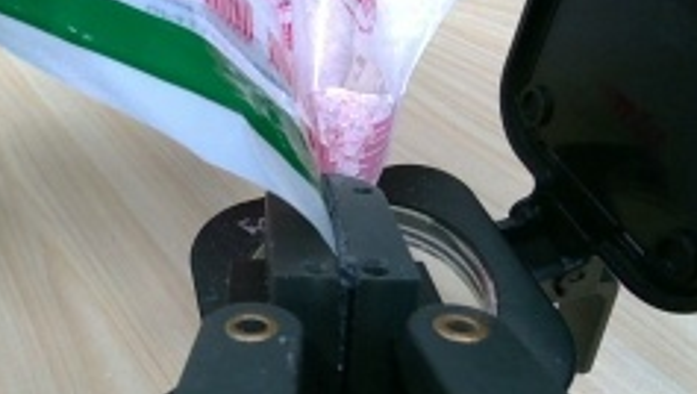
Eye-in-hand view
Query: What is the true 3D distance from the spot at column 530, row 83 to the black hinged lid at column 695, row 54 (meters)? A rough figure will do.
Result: about 0.05 m
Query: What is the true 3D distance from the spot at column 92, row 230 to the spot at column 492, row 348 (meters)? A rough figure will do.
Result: about 0.24 m
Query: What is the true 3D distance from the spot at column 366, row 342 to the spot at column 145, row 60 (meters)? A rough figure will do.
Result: about 0.05 m
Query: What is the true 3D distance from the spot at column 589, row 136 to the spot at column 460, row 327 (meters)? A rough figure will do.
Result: about 0.08 m
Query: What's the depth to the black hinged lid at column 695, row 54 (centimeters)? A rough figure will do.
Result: about 12 cm
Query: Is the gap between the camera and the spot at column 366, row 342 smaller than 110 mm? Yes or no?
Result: yes
